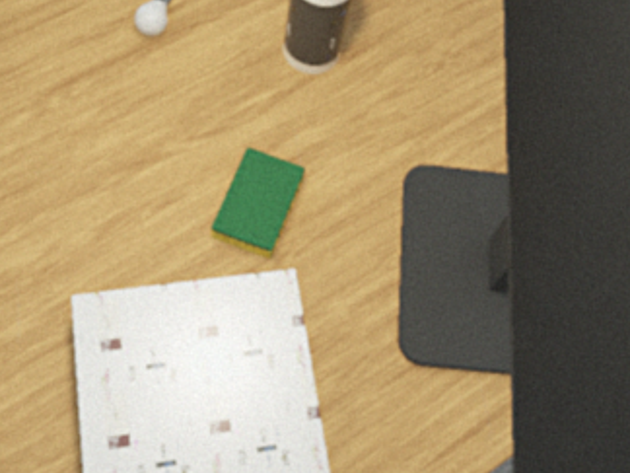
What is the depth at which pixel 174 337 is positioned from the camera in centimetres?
83.3

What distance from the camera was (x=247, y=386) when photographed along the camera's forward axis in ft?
2.698

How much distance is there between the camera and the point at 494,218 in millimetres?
965

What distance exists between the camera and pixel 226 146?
97.6 cm

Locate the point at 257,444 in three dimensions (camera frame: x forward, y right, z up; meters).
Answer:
(0.803, -0.049, -0.179)

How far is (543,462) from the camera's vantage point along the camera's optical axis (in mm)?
690

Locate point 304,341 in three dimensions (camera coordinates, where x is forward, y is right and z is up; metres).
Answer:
(0.844, -0.010, -0.095)

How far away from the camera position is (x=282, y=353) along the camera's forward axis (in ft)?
2.748

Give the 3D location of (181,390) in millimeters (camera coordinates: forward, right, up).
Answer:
(815, -116, -134)

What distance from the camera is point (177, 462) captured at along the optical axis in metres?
0.790

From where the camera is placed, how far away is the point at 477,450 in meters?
0.876

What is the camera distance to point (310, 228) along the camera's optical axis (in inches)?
37.37
